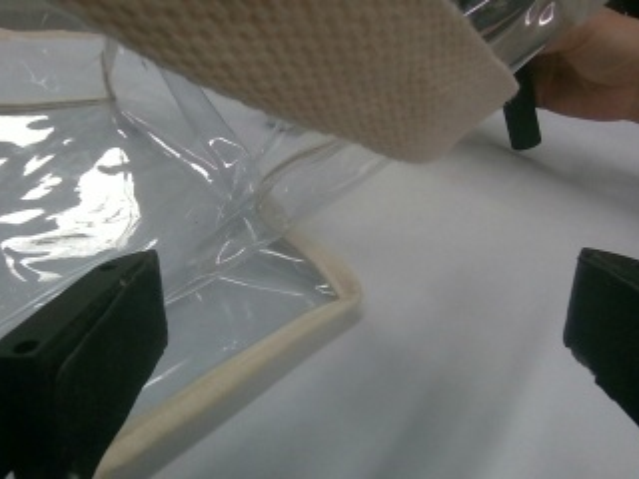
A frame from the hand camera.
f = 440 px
Which of the spot at (400, 282) and the spot at (114, 160) is the camera farther from?
The spot at (114, 160).
Next: depth of the spot at (384, 410) minus depth of the spot at (398, 28). [cm]
Around 10 cm.
What is the depth value of the spot at (578, 162) (cm)?
Around 38 cm.
Compare the spot at (250, 272) with the spot at (14, 130): which one is closer to the camera?
The spot at (250, 272).
